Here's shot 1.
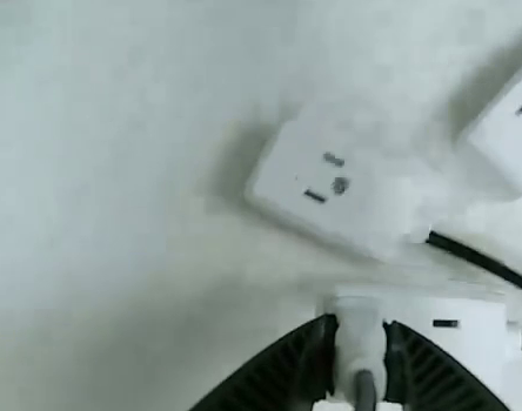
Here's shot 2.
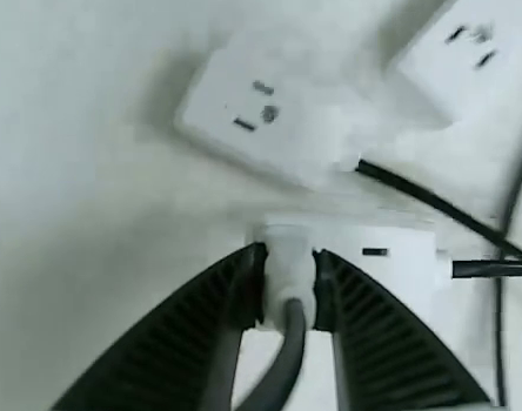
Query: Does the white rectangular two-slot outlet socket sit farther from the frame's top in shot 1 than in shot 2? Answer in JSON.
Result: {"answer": "yes"}
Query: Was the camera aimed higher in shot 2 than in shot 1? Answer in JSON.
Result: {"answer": "no"}
